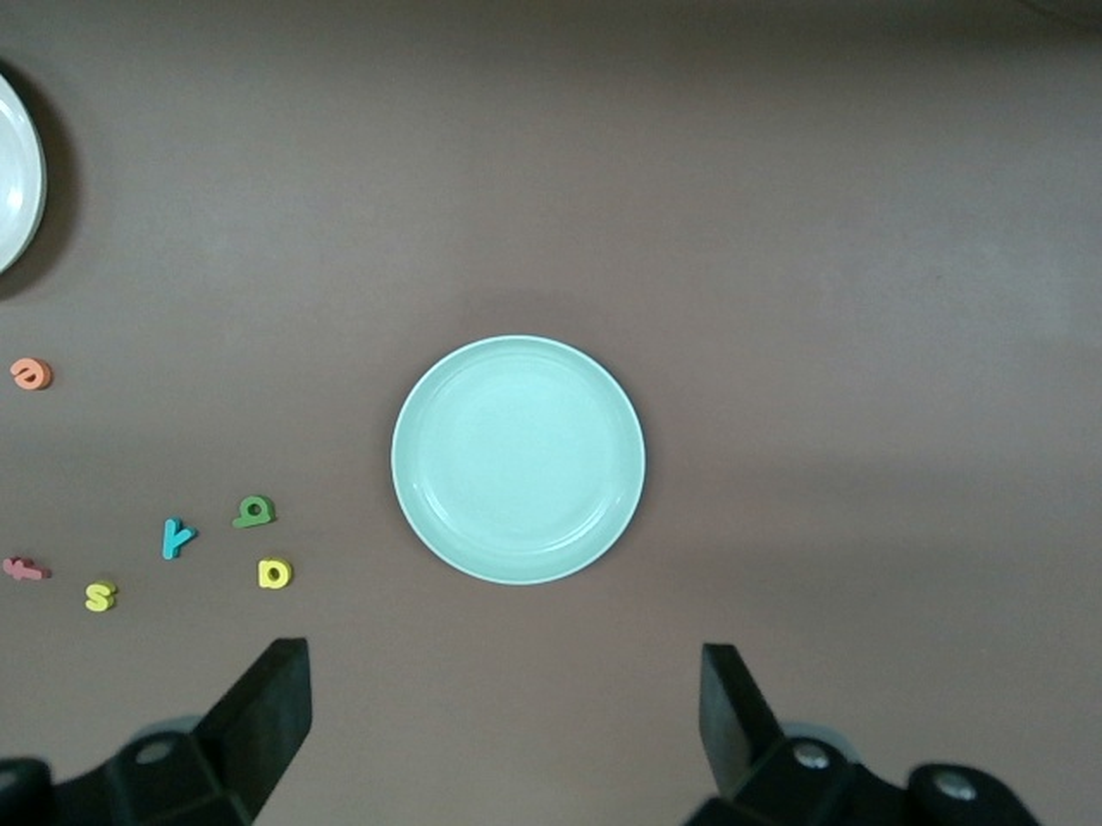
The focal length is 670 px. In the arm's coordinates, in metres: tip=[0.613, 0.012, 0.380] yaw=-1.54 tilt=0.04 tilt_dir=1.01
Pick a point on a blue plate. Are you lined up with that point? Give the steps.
Blue plate: pixel (519, 460)
Going straight down, the gripper lands at: (551, 444)
Offset right in the picture ≈ -0.026 m
Offset up in the picture ≈ -0.012 m
Picture right, in the arm's axes = (cos(yaw), sin(yaw)) = (cos(-1.54), sin(-1.54)) = (0.031, -1.000)
Picture up, in the arm's axes = (-sin(yaw), cos(yaw)) = (1.000, 0.031)
Move = offset right * picture right + offset up * picture up = -0.026 * (0.031, -1.000) + (-0.012) * (1.000, 0.031) = (-0.013, 0.026) m
Target = tip + move = (0.613, 0.012) + (-0.013, 0.026) = (0.600, 0.038) m
Length of the move = sqrt((-0.013)^2 + 0.026^2) = 0.029 m
Lined up (within 0.02 m)? 0.029 >= 0.02, so no
